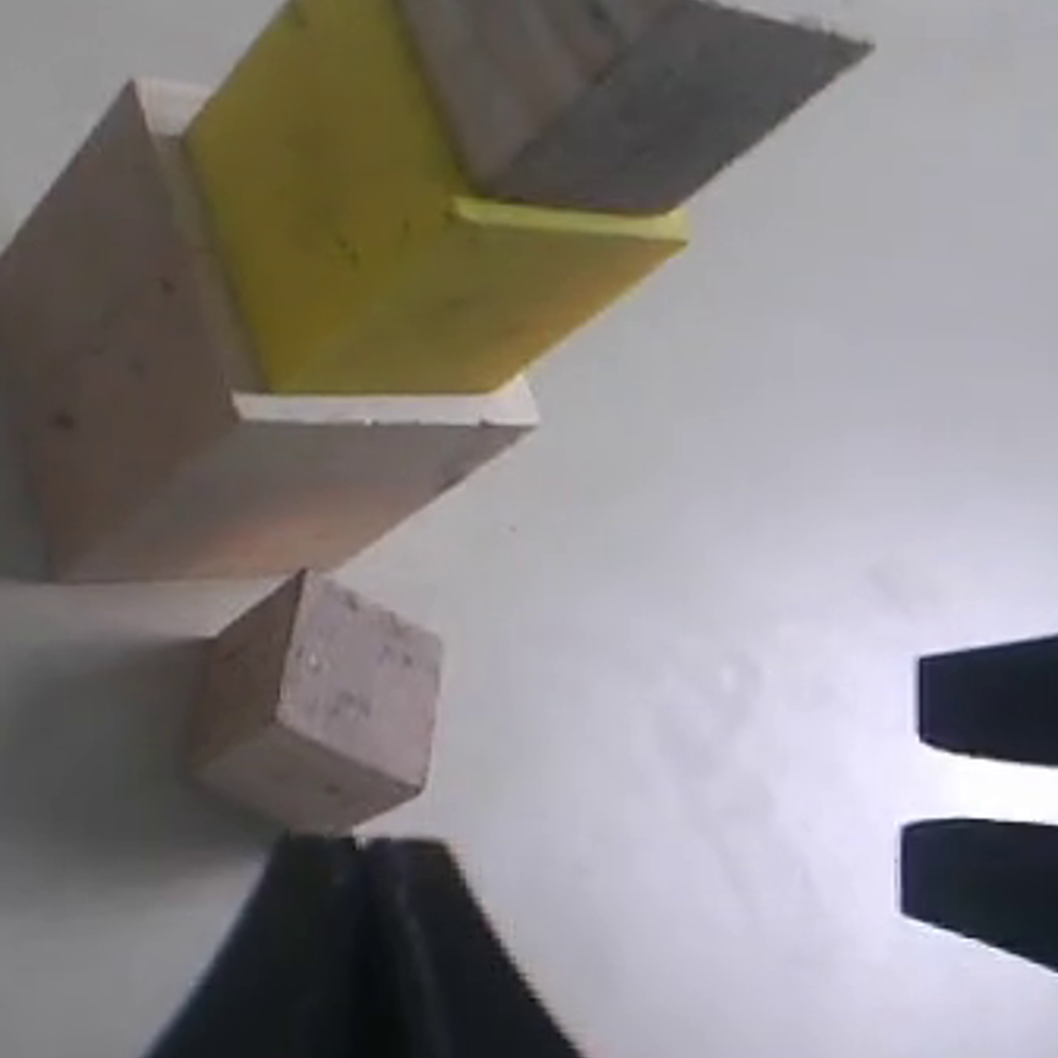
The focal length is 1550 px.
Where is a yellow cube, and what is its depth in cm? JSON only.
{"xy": [382, 281], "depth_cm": 26.5}
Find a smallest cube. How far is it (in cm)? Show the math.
Pixel: (313, 735)
Endpoints: (267, 817), (372, 606)
Size in pixels = √((372 − 267)² + (817 − 606)²) = 236 px
Physical size ≈ 5.2 cm
Depth = focal length × physical size / size in pixels = 1550 × 5.2 / 236 = 34.2 cm
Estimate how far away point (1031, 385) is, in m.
0.663
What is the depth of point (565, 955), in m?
0.381
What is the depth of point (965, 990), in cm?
46.5
